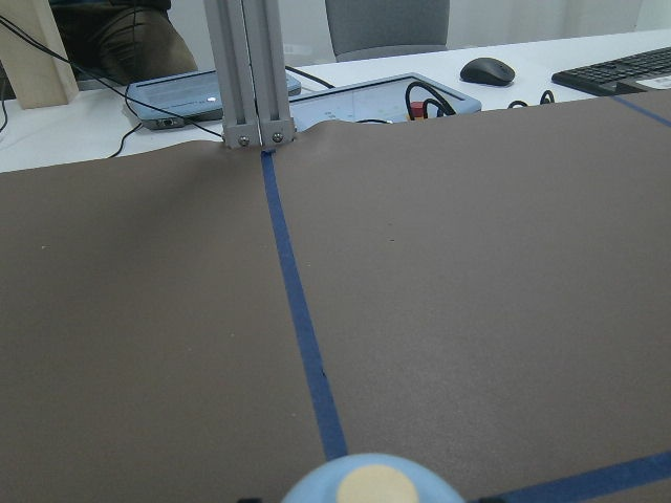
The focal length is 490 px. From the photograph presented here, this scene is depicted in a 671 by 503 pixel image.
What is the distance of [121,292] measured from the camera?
0.305 meters

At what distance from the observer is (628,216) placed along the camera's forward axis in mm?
345

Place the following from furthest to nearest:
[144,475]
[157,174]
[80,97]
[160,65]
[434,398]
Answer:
[160,65]
[80,97]
[157,174]
[434,398]
[144,475]

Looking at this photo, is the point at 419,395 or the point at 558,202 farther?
the point at 558,202

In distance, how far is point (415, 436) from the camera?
211 mm

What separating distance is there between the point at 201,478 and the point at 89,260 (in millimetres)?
198

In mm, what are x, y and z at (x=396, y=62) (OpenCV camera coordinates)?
(137, -429, 1092)

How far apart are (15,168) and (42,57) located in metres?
0.304

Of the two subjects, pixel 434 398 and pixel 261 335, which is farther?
pixel 261 335

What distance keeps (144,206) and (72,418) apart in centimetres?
20.3

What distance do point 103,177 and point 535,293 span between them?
1.231ft

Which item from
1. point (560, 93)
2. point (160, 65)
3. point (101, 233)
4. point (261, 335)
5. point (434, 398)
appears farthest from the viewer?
point (160, 65)

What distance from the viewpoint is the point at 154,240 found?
1.153ft

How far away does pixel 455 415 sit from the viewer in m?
0.218

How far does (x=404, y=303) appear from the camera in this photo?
11.12 inches

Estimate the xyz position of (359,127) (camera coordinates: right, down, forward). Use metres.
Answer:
(0.024, -0.130, 0.501)

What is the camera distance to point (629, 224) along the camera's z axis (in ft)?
1.102

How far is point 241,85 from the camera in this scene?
17.09 inches

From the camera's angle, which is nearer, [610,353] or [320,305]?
[610,353]

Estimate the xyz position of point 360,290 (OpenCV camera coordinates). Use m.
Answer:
(0.015, 0.023, 0.294)

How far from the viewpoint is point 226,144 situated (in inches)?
18.29

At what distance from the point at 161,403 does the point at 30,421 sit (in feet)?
0.200

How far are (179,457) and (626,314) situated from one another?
23.9 cm
